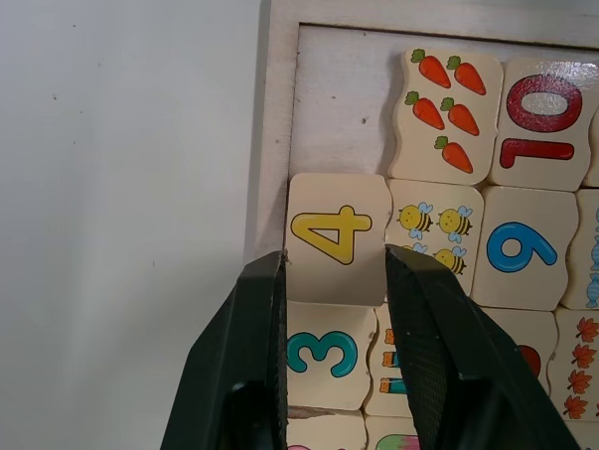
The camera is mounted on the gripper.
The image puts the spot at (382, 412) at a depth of 119 millimetres.
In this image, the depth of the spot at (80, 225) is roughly 116 millimetres.
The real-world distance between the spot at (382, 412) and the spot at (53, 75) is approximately 138 millimetres.
